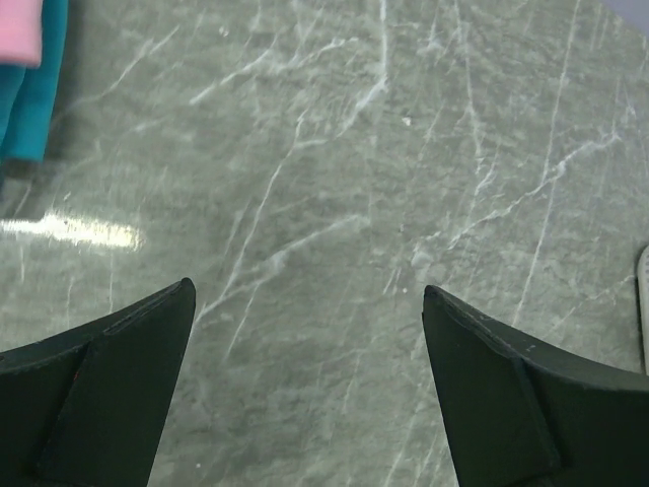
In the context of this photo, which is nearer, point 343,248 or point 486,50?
point 343,248

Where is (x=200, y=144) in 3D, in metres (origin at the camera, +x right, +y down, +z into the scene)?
(-0.088, -0.073, 0.284)

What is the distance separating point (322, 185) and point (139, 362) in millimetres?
239

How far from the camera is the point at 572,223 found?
0.47 meters

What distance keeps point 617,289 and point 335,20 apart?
1.536ft

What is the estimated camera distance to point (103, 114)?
25.8 cm

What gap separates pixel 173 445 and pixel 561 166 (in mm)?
495

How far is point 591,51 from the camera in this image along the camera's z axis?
533 millimetres

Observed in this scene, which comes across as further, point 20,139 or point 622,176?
point 622,176

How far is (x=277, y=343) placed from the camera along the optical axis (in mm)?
294

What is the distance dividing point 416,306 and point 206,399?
0.19m

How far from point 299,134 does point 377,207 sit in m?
0.09

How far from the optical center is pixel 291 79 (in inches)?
12.70

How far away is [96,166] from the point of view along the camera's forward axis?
25.3 centimetres

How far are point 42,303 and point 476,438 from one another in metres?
0.25

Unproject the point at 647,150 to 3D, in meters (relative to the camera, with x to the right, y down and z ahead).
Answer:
(0.472, -0.139, 0.571)

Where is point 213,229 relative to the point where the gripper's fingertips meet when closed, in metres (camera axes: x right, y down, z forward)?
(-0.072, -0.029, 0.132)

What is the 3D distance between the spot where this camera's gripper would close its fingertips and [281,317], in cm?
15.4

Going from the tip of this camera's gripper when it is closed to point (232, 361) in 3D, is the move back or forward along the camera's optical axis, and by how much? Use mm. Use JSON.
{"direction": "forward", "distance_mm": 129}

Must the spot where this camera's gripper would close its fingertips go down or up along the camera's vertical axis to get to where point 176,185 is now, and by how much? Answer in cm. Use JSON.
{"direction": "up", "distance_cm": 6.0}

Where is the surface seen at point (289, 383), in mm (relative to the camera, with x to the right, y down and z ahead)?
(-25, 102, 295)

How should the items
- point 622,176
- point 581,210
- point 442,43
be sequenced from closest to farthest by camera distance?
point 442,43
point 581,210
point 622,176

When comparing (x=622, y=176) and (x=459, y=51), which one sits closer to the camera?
(x=459, y=51)

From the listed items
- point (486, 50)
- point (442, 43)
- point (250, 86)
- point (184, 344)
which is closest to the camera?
point (184, 344)

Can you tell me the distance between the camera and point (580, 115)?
0.50m

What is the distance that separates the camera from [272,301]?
0.30 m

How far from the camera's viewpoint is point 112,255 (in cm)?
25.2
